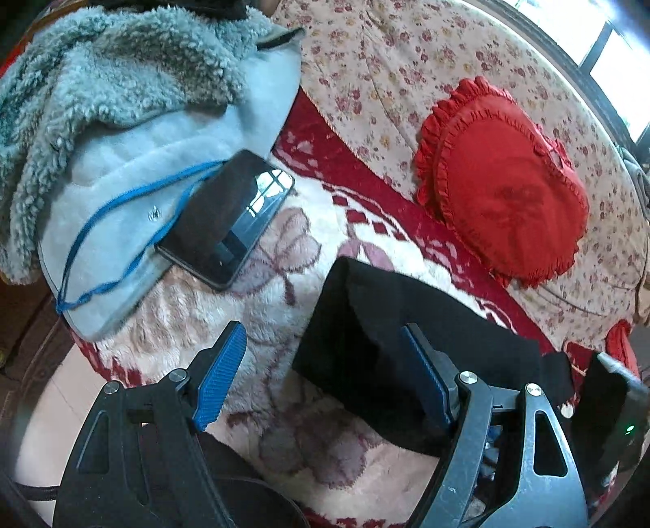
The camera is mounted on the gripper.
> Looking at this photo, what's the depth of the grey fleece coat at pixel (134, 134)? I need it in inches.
about 5.5 in
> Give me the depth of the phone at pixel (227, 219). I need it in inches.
about 8.3 in
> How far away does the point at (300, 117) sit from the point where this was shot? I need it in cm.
about 33.9 cm
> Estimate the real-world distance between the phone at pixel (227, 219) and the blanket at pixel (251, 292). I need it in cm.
about 7.2 cm
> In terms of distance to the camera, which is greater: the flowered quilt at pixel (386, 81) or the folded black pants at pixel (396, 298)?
the flowered quilt
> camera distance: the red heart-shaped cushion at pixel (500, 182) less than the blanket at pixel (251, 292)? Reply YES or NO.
NO
